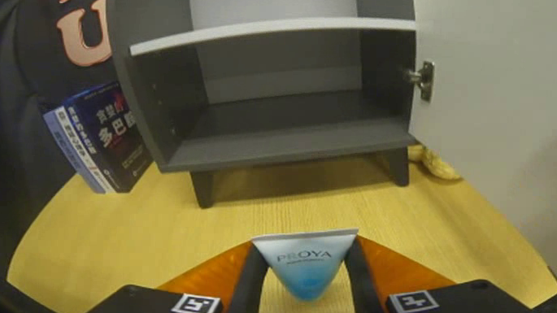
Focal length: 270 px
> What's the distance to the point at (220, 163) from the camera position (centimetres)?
approximately 37.6 centimetres
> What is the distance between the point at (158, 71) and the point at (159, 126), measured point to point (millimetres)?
approximately 85 millimetres
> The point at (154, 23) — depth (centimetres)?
approximately 33.9 centimetres
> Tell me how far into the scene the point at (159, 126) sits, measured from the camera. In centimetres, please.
approximately 36.4 centimetres
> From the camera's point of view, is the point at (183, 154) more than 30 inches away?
no
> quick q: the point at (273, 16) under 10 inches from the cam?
no
